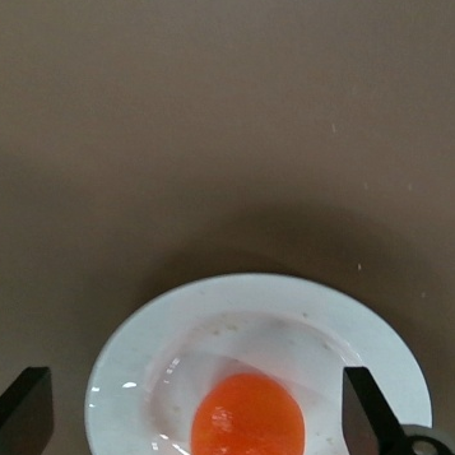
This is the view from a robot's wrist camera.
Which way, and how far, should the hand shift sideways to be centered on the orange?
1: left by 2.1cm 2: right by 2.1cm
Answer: 2: right by 2.1cm
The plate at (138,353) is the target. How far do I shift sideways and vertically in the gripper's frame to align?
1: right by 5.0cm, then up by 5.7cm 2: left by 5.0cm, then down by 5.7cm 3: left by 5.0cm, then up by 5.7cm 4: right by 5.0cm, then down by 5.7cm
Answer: 2: left by 5.0cm, then down by 5.7cm
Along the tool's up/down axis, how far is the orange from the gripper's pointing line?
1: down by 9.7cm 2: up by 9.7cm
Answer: 1: down by 9.7cm
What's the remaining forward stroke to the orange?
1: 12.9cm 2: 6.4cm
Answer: 1: 12.9cm
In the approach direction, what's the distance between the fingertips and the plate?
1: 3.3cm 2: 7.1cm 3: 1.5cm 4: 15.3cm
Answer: 4: 15.3cm
